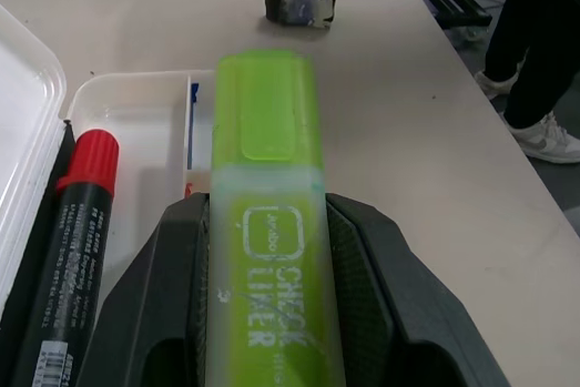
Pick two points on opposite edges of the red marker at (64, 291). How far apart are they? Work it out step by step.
Actual span ~ 1.7 cm
Edges: (39, 285), (97, 299)
Apparent span = sqrt((97 - 39)**2 + (299 - 285)**2) = 60 px
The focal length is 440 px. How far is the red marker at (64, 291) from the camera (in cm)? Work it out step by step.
Depth = focal length * actual span / apparent span = 440 * 1.7 / 60 = 12.5 cm
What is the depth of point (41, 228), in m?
0.139
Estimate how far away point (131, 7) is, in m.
0.265
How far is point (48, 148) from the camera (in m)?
0.161
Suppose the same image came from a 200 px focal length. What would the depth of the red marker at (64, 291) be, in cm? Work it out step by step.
Depth = focal length * actual span / apparent span = 200 * 1.7 / 60 = 5.7 cm
